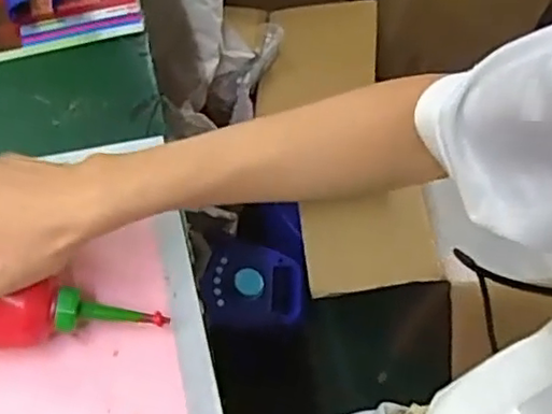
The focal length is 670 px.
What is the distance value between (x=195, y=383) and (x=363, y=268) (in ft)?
1.969

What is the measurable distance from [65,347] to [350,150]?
226mm

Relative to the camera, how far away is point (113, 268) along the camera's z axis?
1.579ft

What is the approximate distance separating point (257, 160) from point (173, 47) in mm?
728

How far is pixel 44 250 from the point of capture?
382 millimetres

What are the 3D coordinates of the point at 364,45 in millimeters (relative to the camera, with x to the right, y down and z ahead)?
(141, -270, 1187)

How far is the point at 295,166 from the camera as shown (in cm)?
41.9

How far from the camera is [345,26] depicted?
3.885 feet

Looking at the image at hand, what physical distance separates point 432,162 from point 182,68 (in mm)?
716

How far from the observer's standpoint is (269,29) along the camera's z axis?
1.136 metres

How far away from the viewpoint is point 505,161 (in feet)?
1.226

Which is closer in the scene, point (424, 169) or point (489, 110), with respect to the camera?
point (489, 110)

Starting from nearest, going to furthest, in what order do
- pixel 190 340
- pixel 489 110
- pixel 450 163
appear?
pixel 489 110
pixel 450 163
pixel 190 340

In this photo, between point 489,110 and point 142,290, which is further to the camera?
point 142,290

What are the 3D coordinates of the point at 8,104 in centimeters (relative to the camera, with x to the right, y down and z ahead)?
(-22.8, -8.8, 54.5)

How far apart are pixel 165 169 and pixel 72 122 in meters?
0.183

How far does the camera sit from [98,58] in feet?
1.896

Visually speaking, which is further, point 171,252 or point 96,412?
point 171,252

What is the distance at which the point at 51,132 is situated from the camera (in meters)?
0.534

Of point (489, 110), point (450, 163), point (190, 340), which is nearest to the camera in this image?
point (489, 110)

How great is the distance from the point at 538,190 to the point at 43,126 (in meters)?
0.372

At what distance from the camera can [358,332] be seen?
1268mm

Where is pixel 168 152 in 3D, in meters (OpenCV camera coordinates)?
(-0.066, -0.033, 0.406)
